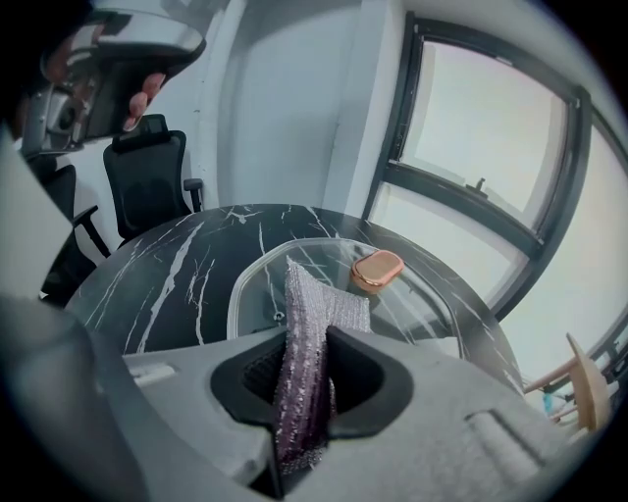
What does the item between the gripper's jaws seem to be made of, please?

It seems to be made of a shiny, textured woven fabric.

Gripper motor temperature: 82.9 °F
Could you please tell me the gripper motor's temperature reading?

82.9 °F

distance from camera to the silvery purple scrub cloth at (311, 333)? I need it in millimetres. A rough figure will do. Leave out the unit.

80

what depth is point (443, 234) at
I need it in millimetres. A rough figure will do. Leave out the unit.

595

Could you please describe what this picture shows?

A wrist or gripper camera looks past grey gripper parts holding a sparkly cloth, over a dark marble-patterned table with a clear container and a small orange-brown item, with office chairs and windows around it.

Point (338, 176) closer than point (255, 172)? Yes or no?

yes

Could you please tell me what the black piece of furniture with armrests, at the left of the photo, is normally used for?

Sitting on

